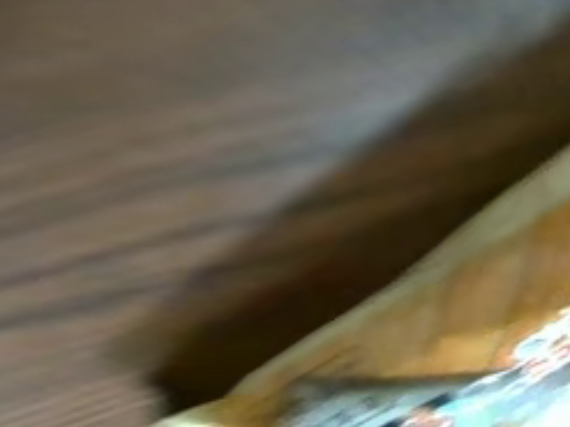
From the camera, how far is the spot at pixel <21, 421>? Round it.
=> The depth is 0.16 metres.
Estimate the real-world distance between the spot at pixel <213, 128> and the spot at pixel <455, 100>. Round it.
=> Best guess: 0.05 metres.
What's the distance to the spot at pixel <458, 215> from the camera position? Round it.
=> 0.17 metres, roughly.
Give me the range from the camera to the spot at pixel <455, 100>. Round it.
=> It's 0.15 metres away.
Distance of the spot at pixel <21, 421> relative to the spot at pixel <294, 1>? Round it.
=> The distance is about 0.10 metres.
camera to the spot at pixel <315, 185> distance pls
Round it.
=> About 0.15 metres.
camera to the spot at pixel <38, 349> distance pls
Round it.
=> 0.15 metres.
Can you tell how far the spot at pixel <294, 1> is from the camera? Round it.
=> I'd estimate 0.13 metres.
